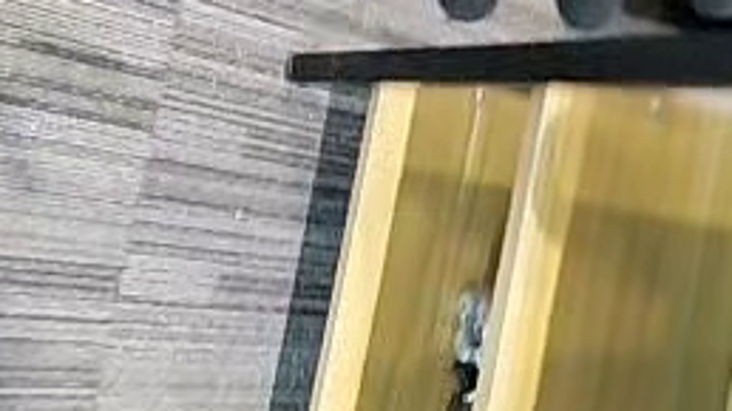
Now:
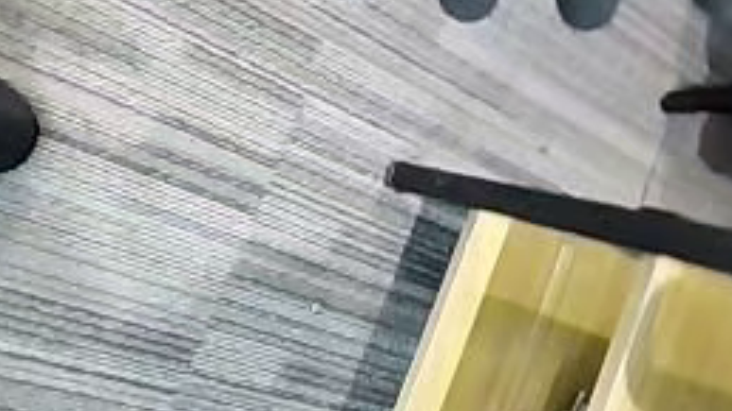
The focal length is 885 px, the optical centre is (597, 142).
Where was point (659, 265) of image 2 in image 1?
[550, 92]
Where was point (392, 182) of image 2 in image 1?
[294, 76]
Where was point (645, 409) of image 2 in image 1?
[560, 240]
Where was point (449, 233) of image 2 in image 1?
[357, 116]
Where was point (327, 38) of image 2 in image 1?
out of view
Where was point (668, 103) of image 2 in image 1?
out of view
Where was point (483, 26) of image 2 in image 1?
out of view
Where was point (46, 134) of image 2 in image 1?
out of view
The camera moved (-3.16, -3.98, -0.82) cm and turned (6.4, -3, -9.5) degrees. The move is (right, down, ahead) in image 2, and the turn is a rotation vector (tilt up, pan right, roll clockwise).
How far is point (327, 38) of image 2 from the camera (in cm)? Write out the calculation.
In image 1: out of view, so can't triangulate
Depth by eye ≈ 68.8 cm
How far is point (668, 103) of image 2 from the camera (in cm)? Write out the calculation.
In image 1: out of view, so can't triangulate
Depth by eye ≈ 92.7 cm
